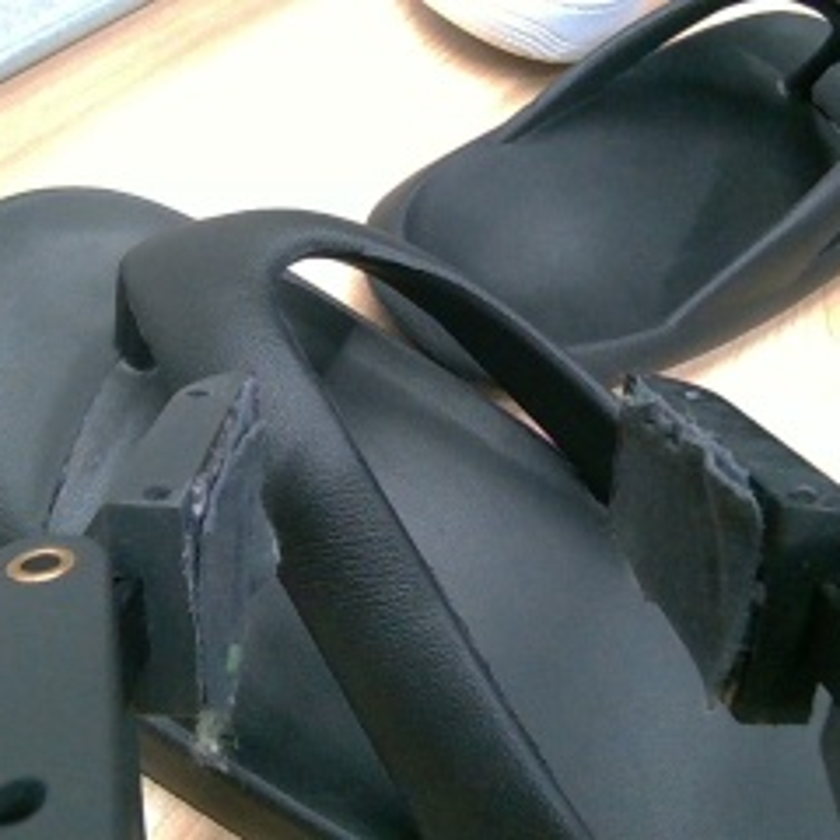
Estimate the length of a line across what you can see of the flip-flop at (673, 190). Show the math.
True size ~ 10.7 cm
Edge pixels: (585, 59), (760, 321)
Apparent size = sqrt((760 - 585)**2 + (321 - 59)**2) = 315 px
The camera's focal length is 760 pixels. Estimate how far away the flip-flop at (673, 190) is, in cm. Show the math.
Depth = focal length * true size / apparent size = 760 * 10.7 / 315 = 25.8 cm
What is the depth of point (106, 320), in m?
0.18
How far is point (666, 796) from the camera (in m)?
0.15
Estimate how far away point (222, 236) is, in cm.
15.2
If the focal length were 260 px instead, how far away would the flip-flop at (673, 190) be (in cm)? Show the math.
Depth = focal length * true size / apparent size = 260 * 10.7 / 315 = 8.8 cm
